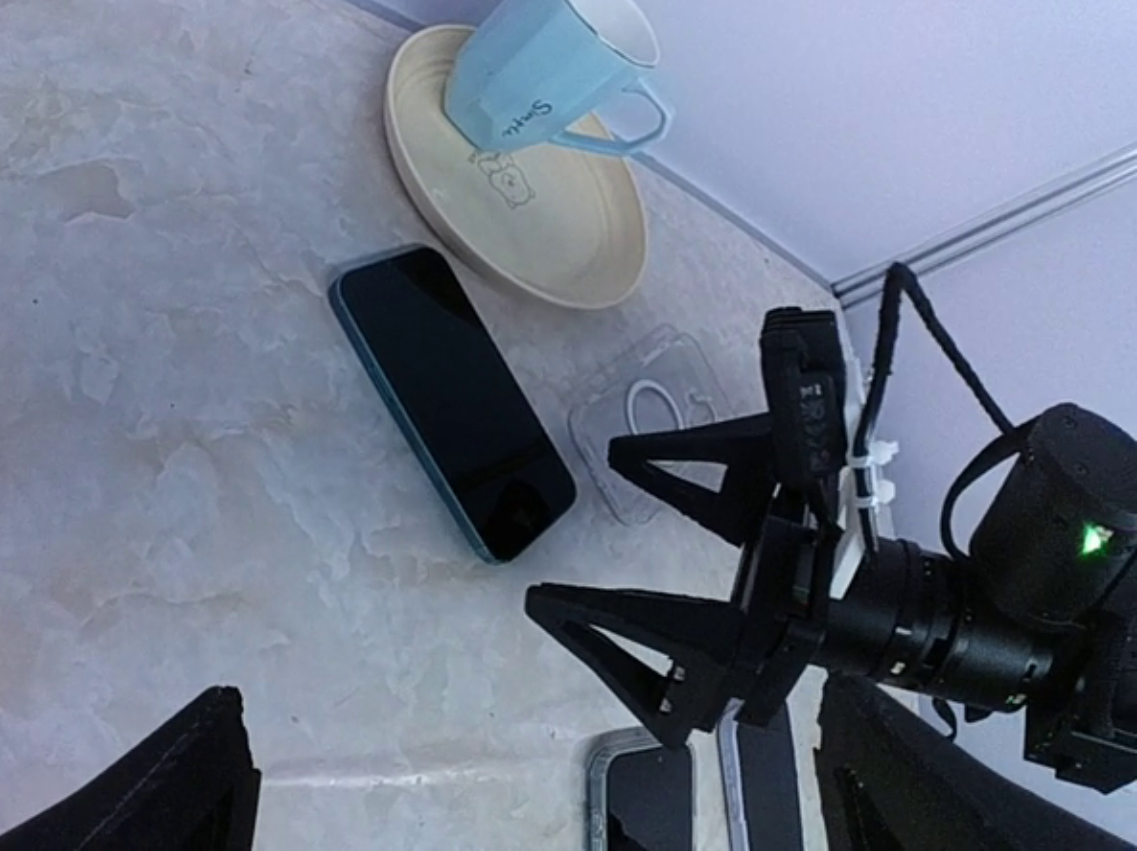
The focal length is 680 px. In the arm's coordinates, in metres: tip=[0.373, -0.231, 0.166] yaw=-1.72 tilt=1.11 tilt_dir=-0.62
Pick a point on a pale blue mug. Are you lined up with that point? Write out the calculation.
Pale blue mug: pixel (568, 41)
Going straight down, the gripper lands at: (224, 703)
Gap right in the image ~ 0.074 m
Gap up in the image ~ 0.292 m
Image right, in the arm's axes = (cos(yaw), sin(yaw)) = (cos(-1.72), sin(-1.72)) = (-0.149, -0.989)
Image up, in the arm's axes = (-sin(yaw), cos(yaw)) = (0.989, -0.149)
Move = gap right * image right + gap up * image up = 0.074 * (-0.149, -0.989) + 0.292 * (0.989, -0.149) = (0.278, -0.117) m
Goal = tip + move = (0.373, -0.231) + (0.278, -0.117) = (0.651, -0.348) m
Length of the move = sqrt(0.278**2 + (-0.117)**2) = 0.302 m
Lined up (within 0.02 m)? 0.302 >= 0.02, so no
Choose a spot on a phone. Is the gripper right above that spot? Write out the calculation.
Phone: pixel (440, 372)
Going straight down, the gripper lands at: (224, 703)
Gap right in the image ~ 0.078 m
Gap up in the image ~ 0.149 m
Image right, in the arm's axes = (cos(yaw), sin(yaw)) = (cos(-1.72), sin(-1.72)) = (-0.149, -0.989)
Image up, in the arm's axes = (-sin(yaw), cos(yaw)) = (0.989, -0.149)
Move = gap right * image right + gap up * image up = 0.078 * (-0.149, -0.989) + 0.149 * (0.989, -0.149) = (0.136, -0.099) m
Goal = tip + move = (0.373, -0.231) + (0.136, -0.099) = (0.509, -0.330) m
Length of the move = sqrt(0.136**2 + (-0.099)**2) = 0.168 m
Lined up (within 0.02 m)? 0.168 >= 0.02, so no
